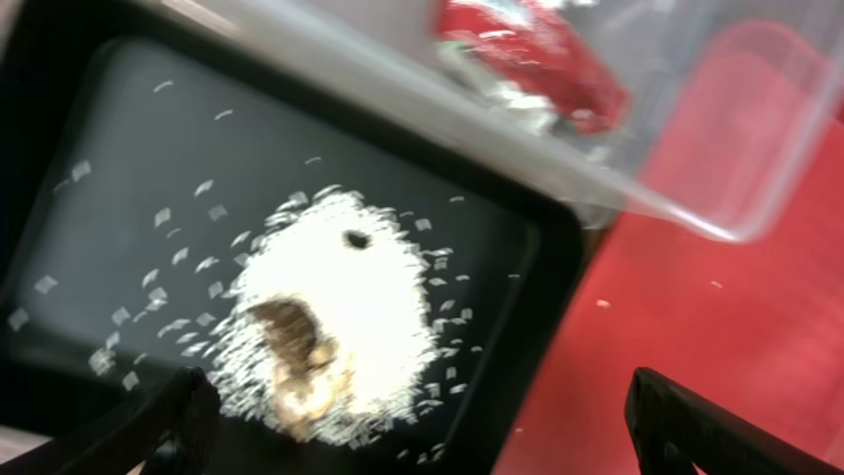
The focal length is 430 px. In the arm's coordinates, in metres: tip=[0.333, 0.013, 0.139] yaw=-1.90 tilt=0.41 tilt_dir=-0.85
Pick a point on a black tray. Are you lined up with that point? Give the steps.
Black tray: pixel (95, 50)
Spot straight below the gripper: (365, 273)
Offset right in the image ≈ -0.124 m
Offset up in the image ≈ 0.109 m
Image right, in the arm's axes = (cos(yaw), sin(yaw)) = (cos(-1.90), sin(-1.90)) = (-0.323, -0.946)
Image up, in the arm's axes = (-sin(yaw), cos(yaw)) = (0.946, -0.323)
Move = offset right * image right + offset up * image up = -0.124 * (-0.323, -0.946) + 0.109 * (0.946, -0.323) = (0.143, 0.082) m
Target = tip + move = (0.333, 0.013) + (0.143, 0.082) = (0.476, 0.095) m
Distance to move = sqrt(0.143^2 + 0.082^2) = 0.165 m
Lined up (within 0.02 m)? 0.165 >= 0.02, so no
